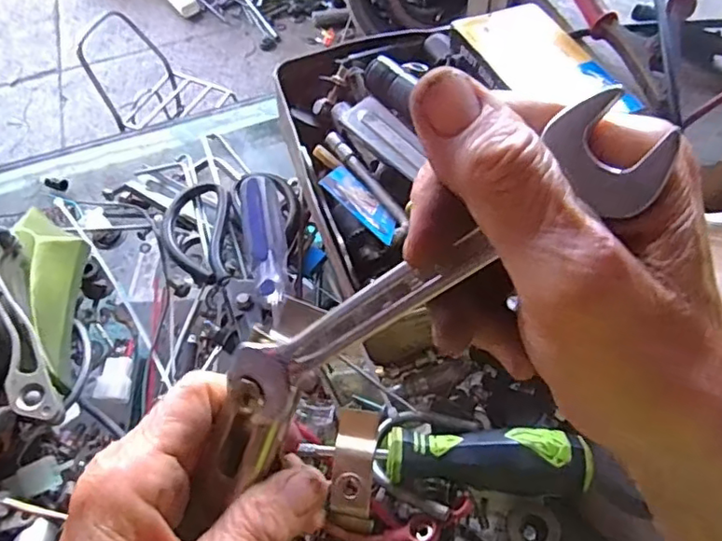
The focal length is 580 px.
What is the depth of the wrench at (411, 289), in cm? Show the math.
Edge pixels: (228, 379), (679, 128)
Actual size across the line of sight: about 14.6 cm
Size in the image = sqrt((679 - 228)^2 + (379 - 128)^2) = 516 px
Depth = focal length * actual size / size in the image = 580 * 14.6 / 516 = 16.4 cm
